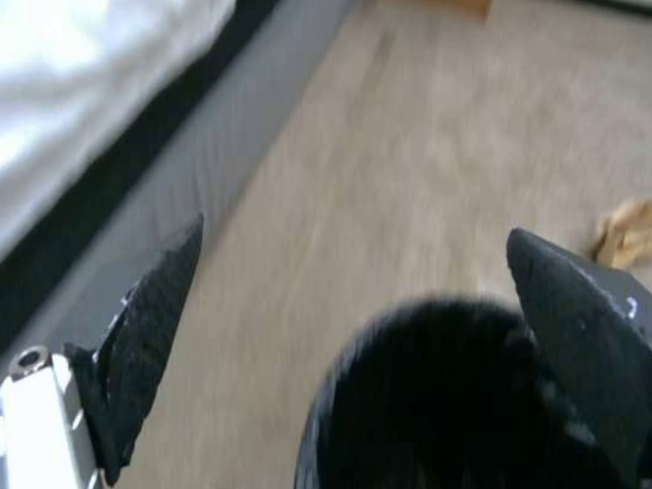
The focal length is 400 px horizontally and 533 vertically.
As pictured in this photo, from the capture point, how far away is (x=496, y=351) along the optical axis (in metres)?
0.349

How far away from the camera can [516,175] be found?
0.907 m

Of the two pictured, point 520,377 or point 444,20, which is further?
point 444,20

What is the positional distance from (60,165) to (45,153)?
21 millimetres

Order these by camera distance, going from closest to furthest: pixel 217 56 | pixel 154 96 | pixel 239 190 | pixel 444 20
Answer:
pixel 154 96
pixel 217 56
pixel 239 190
pixel 444 20

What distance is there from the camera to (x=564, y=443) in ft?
1.059

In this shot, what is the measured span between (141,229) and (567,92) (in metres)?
1.165

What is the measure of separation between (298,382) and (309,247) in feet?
0.686

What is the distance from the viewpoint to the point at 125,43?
0.362 metres

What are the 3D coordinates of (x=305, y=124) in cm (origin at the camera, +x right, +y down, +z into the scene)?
(-5.0, -21.6, 94.9)

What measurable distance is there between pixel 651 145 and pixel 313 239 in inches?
36.31

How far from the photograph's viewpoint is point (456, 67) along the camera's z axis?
1155mm

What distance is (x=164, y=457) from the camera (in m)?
0.520

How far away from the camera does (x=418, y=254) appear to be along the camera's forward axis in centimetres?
75.3

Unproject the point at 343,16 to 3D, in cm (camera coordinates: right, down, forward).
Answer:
(5.4, -53.2, 122.6)

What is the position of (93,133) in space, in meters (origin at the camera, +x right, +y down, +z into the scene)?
(-0.217, -0.078, 0.366)

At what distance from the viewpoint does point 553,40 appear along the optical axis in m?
1.313

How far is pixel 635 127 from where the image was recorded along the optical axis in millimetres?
1058

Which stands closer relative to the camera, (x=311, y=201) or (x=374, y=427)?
(x=374, y=427)

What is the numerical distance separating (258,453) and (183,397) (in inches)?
4.95

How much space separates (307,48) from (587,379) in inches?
37.89

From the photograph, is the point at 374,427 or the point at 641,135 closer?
the point at 374,427

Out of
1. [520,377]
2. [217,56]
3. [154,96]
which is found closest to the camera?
[520,377]
